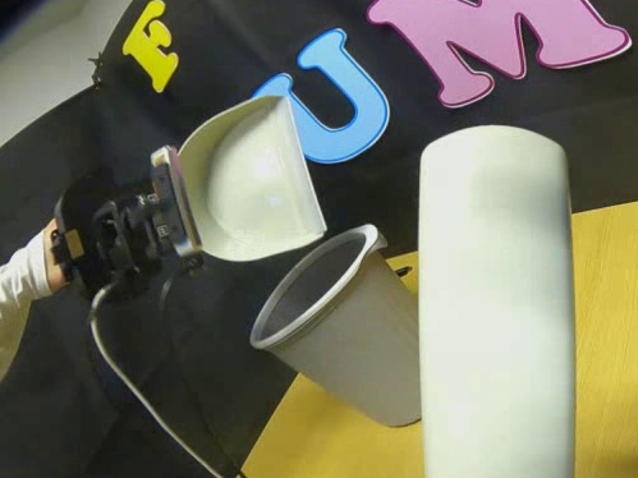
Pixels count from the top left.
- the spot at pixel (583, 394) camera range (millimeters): 345
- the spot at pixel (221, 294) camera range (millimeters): 992
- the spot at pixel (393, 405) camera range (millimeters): 493
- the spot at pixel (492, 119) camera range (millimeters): 621
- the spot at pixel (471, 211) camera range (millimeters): 93
